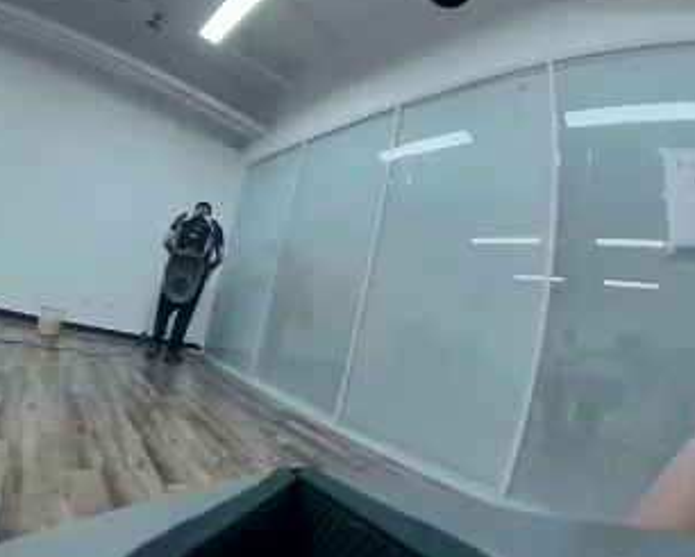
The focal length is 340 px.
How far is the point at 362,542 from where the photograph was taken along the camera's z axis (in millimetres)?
75

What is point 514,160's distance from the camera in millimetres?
1849

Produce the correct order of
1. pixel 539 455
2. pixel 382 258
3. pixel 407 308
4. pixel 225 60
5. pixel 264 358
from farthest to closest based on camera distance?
pixel 225 60 > pixel 264 358 > pixel 382 258 > pixel 407 308 > pixel 539 455

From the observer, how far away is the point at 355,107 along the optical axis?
2.980m

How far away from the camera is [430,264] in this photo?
6.741 ft

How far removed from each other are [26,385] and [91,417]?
0.438 metres

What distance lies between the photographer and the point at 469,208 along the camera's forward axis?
1.973 m

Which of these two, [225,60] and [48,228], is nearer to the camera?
[48,228]

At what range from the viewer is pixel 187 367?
9.684 feet

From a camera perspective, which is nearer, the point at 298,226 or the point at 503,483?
the point at 503,483

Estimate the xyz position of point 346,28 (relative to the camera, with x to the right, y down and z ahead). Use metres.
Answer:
(0.063, -2.500, 3.101)

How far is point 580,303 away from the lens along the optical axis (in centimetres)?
144.7

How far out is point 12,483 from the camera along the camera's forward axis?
22.46 inches

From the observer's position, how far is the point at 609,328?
1334mm

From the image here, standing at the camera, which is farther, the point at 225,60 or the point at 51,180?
the point at 225,60

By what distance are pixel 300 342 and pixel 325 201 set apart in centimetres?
120.2

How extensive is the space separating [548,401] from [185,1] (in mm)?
4423

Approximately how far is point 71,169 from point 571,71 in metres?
4.052

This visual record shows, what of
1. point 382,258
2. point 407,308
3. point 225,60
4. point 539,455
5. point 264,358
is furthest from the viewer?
point 225,60

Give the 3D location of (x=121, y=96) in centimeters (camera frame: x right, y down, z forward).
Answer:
(-232.3, -201.5, 298.9)

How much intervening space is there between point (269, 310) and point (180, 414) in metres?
1.468

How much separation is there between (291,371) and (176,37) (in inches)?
145.68

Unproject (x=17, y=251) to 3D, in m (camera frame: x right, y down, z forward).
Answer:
(-3.004, -0.320, 2.312)
